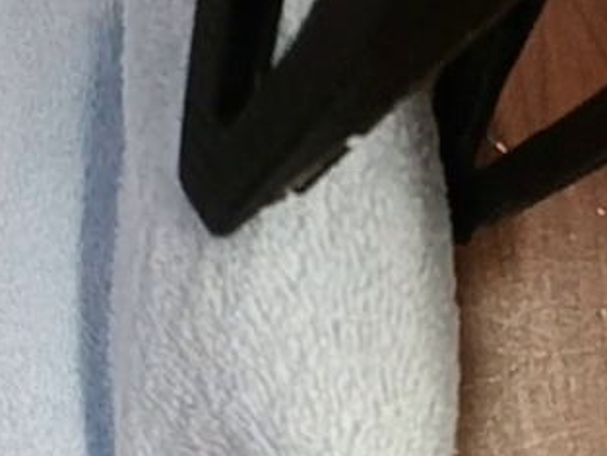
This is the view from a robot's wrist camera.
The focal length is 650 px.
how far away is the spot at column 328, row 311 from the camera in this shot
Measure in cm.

roughly 8.6 centimeters

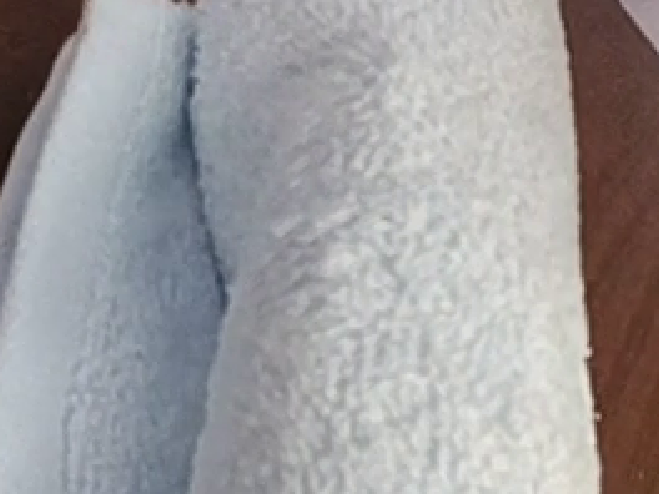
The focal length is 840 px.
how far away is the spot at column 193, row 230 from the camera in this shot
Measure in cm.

roughly 12.8 centimeters

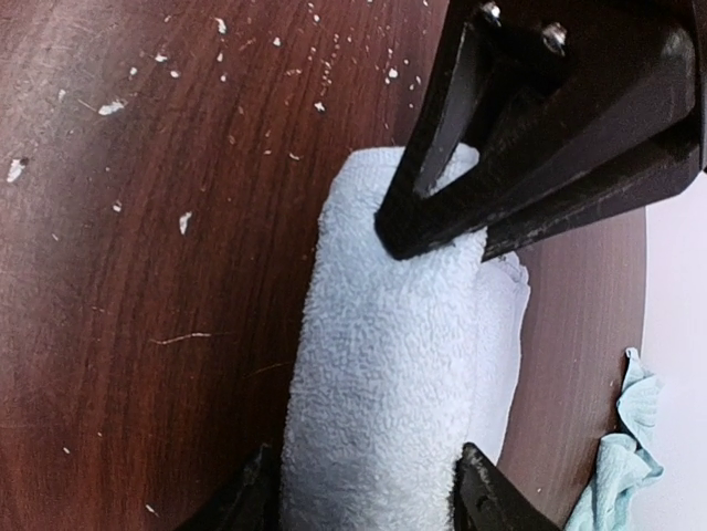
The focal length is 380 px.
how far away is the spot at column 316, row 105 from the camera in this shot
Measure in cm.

roughly 12.5 centimeters

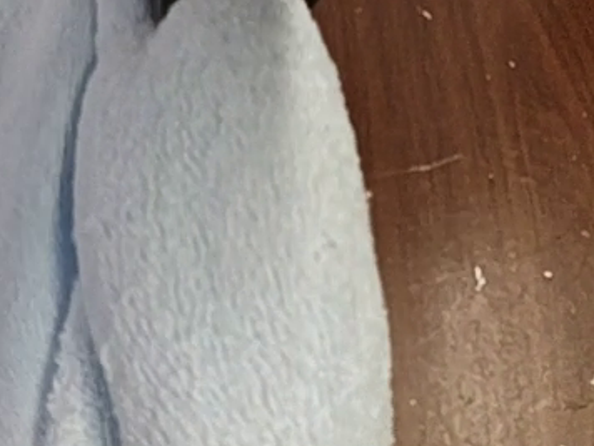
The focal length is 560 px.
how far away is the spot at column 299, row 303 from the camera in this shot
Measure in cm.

roughly 7.7 centimeters

